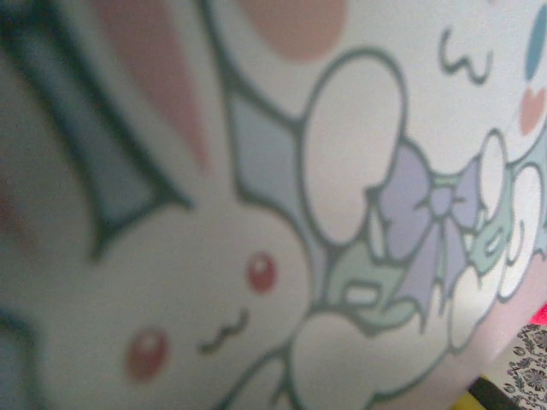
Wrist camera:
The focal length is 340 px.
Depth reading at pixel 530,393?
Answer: Estimated at 19.3 in.
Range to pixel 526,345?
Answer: Close to 19.6 in.
